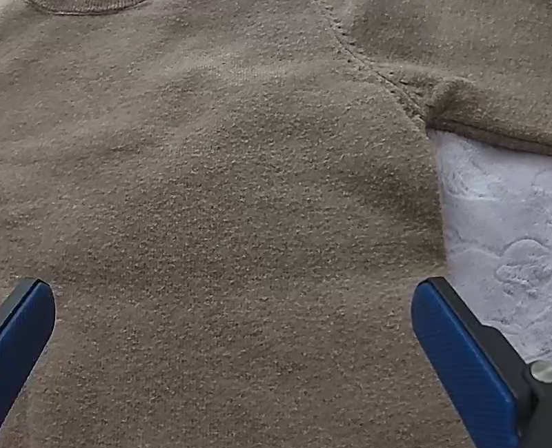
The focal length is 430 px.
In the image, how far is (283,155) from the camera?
224 mm

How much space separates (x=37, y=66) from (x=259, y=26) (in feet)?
0.541

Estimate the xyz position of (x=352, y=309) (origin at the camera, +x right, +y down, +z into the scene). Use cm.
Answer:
(3.6, 4.0, 19.2)

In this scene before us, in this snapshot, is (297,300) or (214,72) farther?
(214,72)

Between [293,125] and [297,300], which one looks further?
[293,125]

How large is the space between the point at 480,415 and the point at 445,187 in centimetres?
15.8

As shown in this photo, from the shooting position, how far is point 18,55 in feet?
0.858

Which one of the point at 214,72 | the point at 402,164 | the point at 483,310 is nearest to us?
the point at 483,310

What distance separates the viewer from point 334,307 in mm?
193

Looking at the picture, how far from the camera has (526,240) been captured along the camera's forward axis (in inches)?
7.69

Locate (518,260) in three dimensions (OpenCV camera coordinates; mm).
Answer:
(124, 22, 192)

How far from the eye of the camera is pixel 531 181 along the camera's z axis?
0.679 ft

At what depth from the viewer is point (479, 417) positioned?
0.077 m

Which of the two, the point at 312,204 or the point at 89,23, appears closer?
the point at 312,204

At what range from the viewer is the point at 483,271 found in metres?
0.194

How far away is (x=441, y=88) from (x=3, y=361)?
9.44 inches

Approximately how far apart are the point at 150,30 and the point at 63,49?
6.8 cm

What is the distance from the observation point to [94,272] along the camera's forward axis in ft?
0.669

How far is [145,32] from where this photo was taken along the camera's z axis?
27.1 centimetres

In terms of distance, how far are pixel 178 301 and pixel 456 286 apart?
0.439ft

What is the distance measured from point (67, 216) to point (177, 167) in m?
0.069

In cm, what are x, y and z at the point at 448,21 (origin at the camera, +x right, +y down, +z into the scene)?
(12.4, -13.5, 25.4)

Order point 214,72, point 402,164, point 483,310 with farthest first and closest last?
point 214,72, point 402,164, point 483,310
